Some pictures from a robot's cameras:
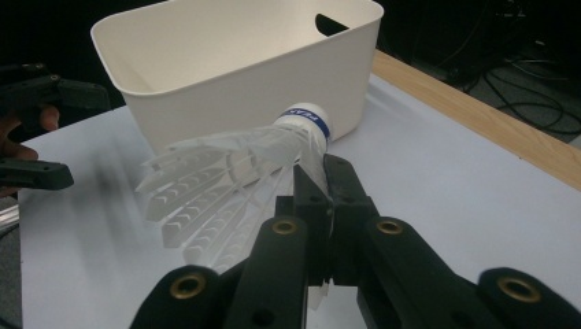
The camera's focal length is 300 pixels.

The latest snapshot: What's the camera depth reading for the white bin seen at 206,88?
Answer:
Maybe 21.8 centimetres.
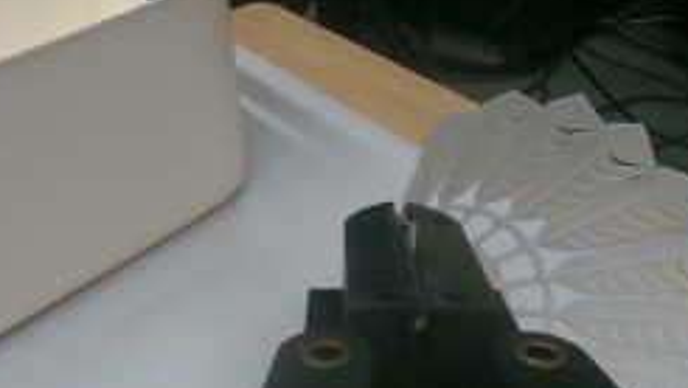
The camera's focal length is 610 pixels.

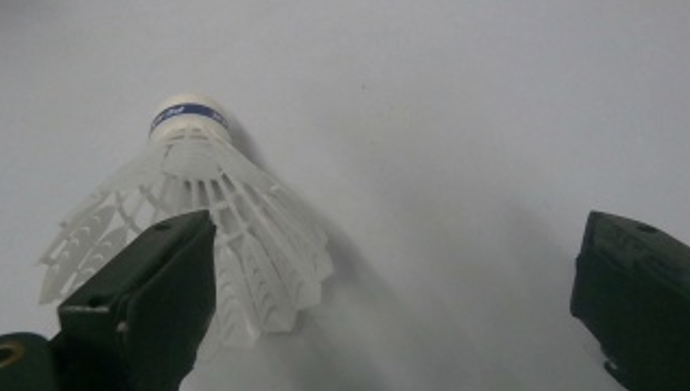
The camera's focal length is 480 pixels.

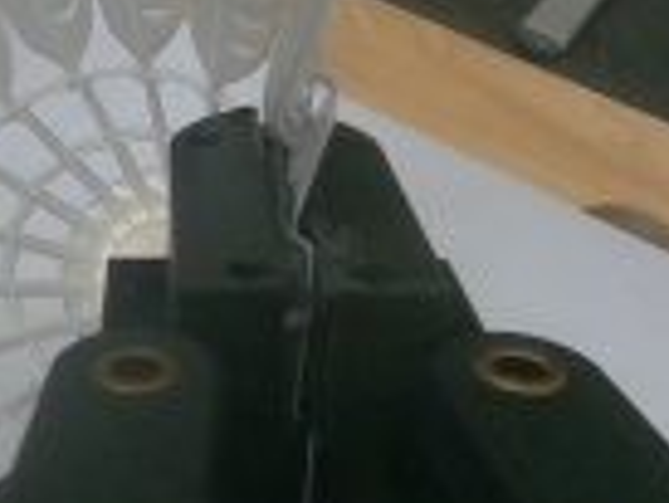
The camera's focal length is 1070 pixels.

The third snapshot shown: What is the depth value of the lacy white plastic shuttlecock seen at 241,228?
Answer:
Depth: 14.7 centimetres.
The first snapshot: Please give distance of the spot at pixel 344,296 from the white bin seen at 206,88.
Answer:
Approximately 20.1 centimetres.
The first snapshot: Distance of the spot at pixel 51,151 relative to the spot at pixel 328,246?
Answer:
Approximately 45.3 centimetres.
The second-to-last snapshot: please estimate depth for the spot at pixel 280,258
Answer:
I'd say 14.3 centimetres.
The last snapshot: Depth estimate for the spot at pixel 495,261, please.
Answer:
Roughly 39.5 centimetres from the viewpoint.
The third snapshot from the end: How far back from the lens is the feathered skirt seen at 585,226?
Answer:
The feathered skirt seen at 585,226 sits about 15.2 centimetres away.
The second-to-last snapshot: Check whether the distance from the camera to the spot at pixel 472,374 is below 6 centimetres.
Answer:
no
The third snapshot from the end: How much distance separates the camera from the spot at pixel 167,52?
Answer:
About 28.7 centimetres.
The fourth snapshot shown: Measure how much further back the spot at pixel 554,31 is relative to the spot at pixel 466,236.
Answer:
About 109.8 centimetres.
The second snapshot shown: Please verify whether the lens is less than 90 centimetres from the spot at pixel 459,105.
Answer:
yes
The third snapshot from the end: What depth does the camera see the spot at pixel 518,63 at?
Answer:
Maybe 168.2 centimetres.
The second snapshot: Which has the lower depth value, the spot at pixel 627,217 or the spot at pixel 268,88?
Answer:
The spot at pixel 627,217 is in front.
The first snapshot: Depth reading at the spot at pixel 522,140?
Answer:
Roughly 39.2 centimetres.
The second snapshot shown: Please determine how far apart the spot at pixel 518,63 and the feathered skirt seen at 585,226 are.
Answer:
approx 162.5 centimetres
